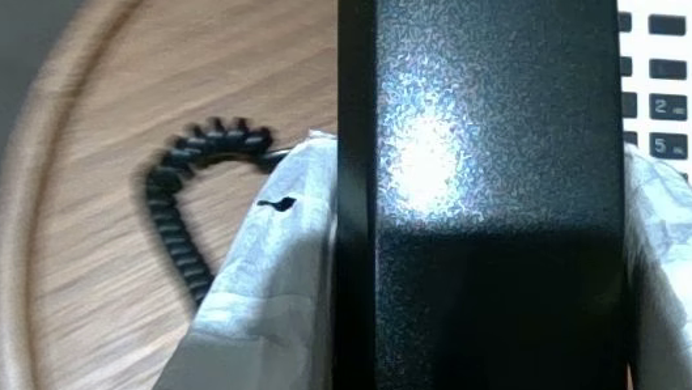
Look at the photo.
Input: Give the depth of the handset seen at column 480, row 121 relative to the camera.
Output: Approximately 9 centimeters.
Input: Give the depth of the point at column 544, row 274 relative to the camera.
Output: Approximately 9 centimeters.
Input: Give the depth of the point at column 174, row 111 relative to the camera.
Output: Approximately 36 centimeters.
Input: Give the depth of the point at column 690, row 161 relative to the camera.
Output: Approximately 32 centimeters.
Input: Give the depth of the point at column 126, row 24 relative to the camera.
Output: Approximately 37 centimeters.
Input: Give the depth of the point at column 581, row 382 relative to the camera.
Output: Approximately 9 centimeters.
